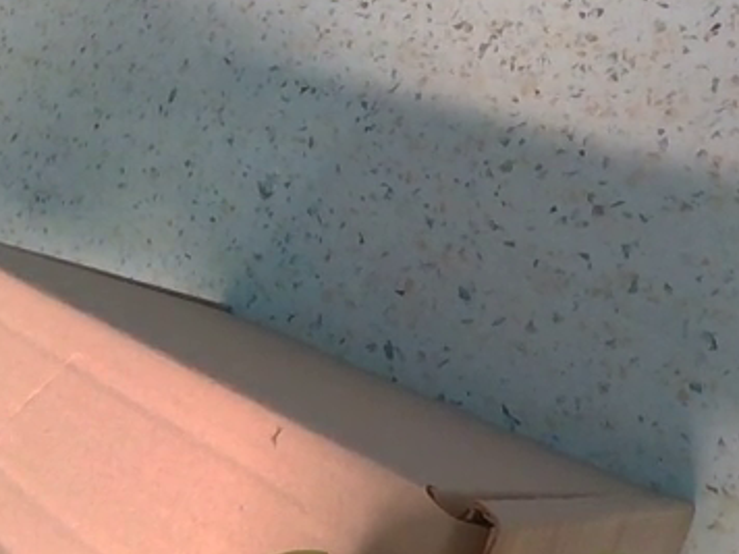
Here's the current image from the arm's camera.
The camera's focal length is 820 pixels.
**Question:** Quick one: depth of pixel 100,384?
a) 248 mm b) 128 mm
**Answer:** b

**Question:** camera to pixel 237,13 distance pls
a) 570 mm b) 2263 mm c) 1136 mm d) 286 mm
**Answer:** d

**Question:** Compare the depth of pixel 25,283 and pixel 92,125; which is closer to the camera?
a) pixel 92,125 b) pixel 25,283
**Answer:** b

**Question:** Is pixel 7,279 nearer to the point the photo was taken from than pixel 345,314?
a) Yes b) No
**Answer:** a

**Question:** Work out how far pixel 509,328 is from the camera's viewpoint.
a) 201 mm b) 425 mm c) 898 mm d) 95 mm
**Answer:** a

